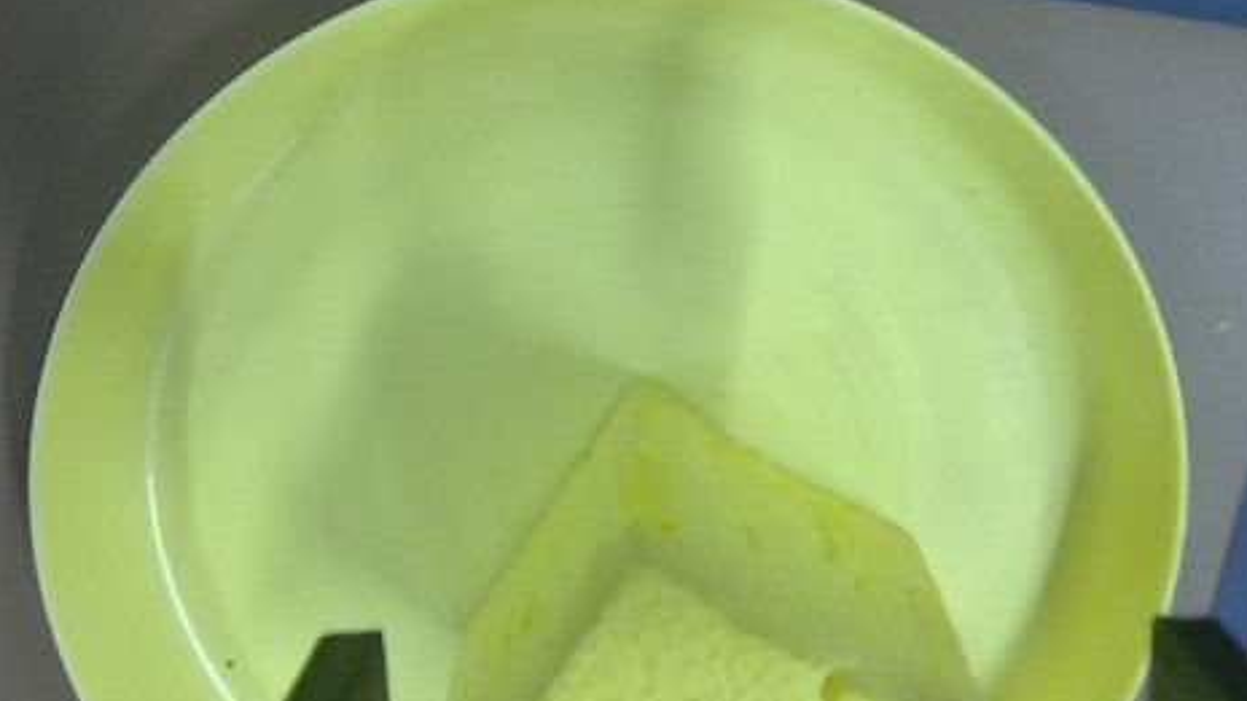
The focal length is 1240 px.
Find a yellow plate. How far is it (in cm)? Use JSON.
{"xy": [533, 183], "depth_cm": 21.3}
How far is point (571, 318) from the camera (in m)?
0.218
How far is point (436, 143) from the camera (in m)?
0.210
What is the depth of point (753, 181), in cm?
21.4
